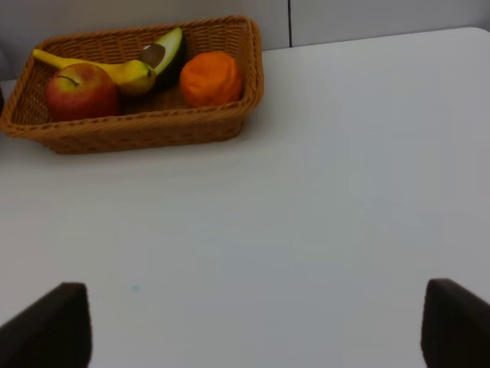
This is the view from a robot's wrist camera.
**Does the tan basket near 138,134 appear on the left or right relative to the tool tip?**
left

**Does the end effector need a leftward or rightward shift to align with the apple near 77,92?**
left

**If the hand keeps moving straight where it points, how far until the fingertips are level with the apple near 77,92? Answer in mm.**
403 mm

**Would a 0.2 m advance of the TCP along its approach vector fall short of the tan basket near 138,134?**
yep

